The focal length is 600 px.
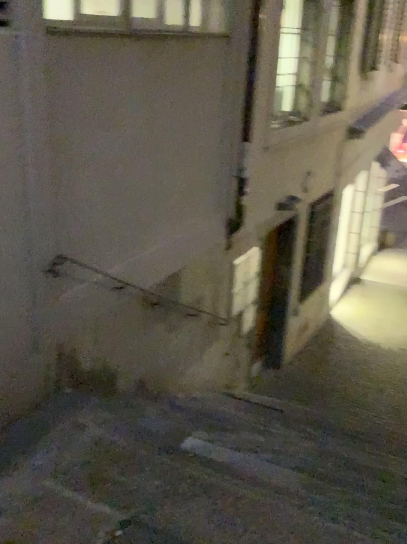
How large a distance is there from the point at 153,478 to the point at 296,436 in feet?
7.35

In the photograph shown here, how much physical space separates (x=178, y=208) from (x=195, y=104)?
30.4 inches

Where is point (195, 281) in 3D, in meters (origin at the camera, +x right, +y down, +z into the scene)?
(-0.07, 0.08, 4.89)

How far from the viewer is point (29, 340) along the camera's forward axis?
3.27 metres

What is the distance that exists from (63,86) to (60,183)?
0.50 meters

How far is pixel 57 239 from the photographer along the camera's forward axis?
3.31m

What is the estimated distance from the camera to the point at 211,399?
186 inches

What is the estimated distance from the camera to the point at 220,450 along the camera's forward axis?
2.88 m

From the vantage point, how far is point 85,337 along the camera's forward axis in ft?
12.2

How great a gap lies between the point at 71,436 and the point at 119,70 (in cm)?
205

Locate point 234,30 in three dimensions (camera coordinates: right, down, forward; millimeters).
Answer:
(243, -1893, 4639)

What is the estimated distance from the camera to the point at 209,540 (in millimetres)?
1745

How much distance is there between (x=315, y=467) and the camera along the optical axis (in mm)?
3132

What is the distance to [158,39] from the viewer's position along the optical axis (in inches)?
147

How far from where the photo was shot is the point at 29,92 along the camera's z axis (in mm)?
2869

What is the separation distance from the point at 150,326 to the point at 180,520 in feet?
8.68

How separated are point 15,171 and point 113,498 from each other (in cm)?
170

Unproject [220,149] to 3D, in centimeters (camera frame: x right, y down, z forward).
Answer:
(14, -101, 490)
